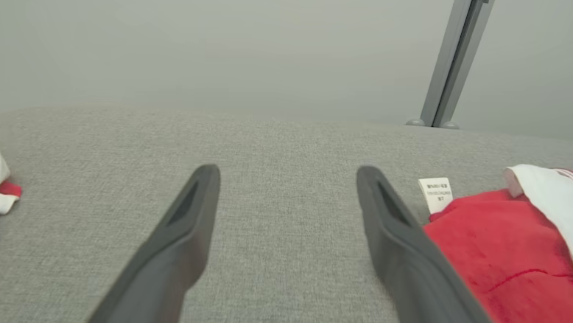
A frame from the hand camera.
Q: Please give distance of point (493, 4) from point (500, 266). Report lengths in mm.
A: about 579 millimetres
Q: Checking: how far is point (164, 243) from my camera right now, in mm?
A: about 75 millimetres
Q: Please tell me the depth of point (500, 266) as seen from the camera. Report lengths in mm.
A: about 186 millimetres
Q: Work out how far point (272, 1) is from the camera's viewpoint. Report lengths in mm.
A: about 618 millimetres
